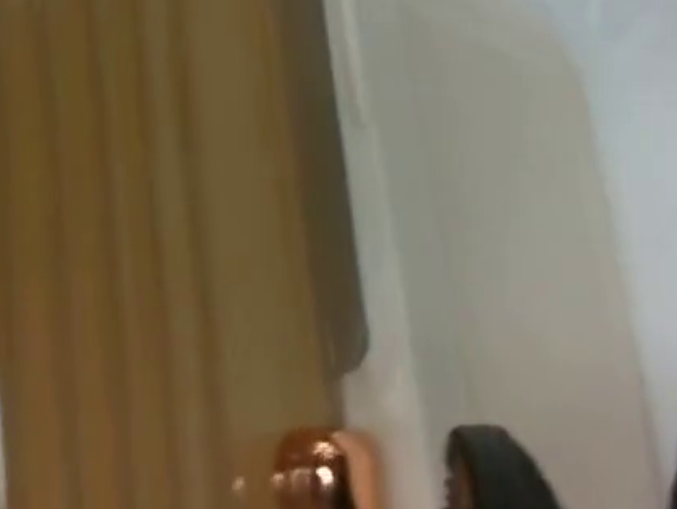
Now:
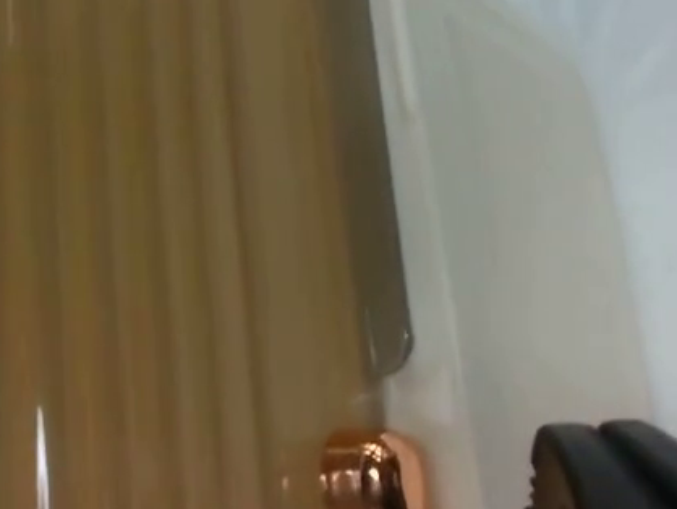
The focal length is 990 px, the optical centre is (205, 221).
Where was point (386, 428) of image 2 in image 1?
[343, 426]
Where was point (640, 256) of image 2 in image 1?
[627, 236]
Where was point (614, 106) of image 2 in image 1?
[599, 85]
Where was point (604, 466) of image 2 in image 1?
on the gripper
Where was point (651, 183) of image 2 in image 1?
[637, 163]
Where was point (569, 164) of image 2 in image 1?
[551, 147]
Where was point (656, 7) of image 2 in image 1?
out of view
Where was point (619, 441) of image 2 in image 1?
on the gripper
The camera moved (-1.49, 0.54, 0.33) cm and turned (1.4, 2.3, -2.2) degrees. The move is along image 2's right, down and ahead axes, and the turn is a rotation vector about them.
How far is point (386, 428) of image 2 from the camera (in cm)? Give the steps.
In image 1: (343, 426)
Lens distortion: small
Without the rotation = (343, 426) rotated by (-1.4, -2.3, 2.2) degrees = (295, 455)
Shift in x = 295 - 386 = -91 px
Pixels from centre = 295 - 205 = 90 px
Depth = (focal length * move right - pixels from centre * move ahead) / shift = (990 * (-1.49) - 90 * 0.33) / (-91) = (-1475.1 - 29.7) / (-91) = -1504.8 / (-91) = 16.5 cm
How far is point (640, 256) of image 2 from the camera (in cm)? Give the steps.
In image 1: (627, 236)
Lens distortion: small
Without the rotation = (627, 236) rotated by (-1.4, -2.3, 2.2) degrees = (580, 275)
Shift in x = 580 - 640 = -60 px
Pixels from centre = 580 - 205 = 375 px
Depth = (focal length * move right - pixels from centre * move ahead) / shift = (990 * (-1.49) - 375 * 0.33) / (-60) = (-1475.1 - 123.75) / (-60) = -1598.85 / (-60) = 26.6 cm
